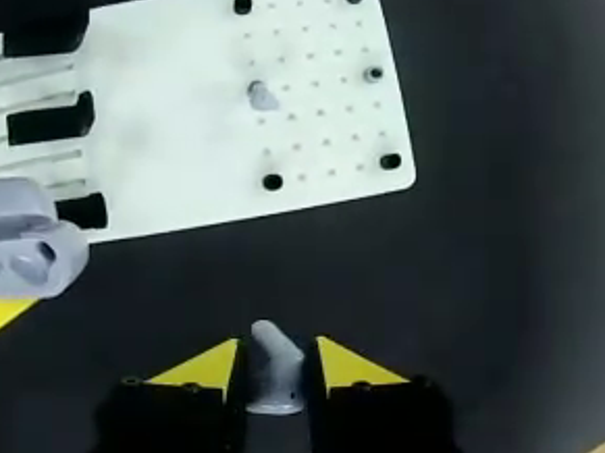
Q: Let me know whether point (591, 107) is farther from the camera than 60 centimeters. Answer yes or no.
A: No.
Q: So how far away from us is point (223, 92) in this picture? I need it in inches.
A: Around 10.6 inches.
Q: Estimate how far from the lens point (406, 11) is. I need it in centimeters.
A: Around 29.2 centimeters.
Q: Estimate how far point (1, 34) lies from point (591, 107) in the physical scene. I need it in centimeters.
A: Around 49.2 centimeters.
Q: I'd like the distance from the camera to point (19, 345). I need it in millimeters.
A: Around 261 millimeters.
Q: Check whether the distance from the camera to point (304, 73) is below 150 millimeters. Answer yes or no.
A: No.
